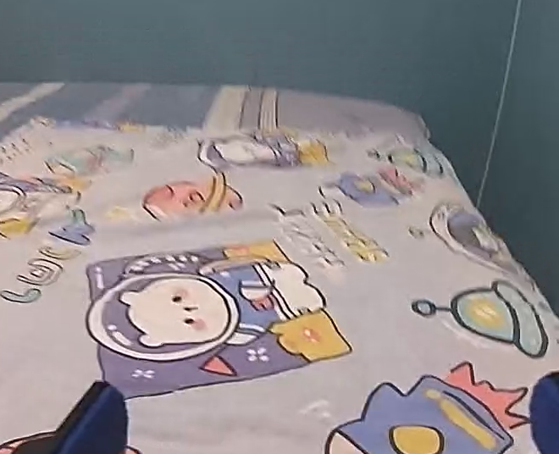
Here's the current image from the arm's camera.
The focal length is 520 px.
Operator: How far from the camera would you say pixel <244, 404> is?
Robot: About 435 mm
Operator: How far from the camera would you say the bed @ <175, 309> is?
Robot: About 559 mm
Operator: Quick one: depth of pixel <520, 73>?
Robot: About 1539 mm
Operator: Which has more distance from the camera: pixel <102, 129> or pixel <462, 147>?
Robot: Pixel <462, 147>
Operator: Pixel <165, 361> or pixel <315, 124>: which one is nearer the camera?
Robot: Pixel <165, 361>
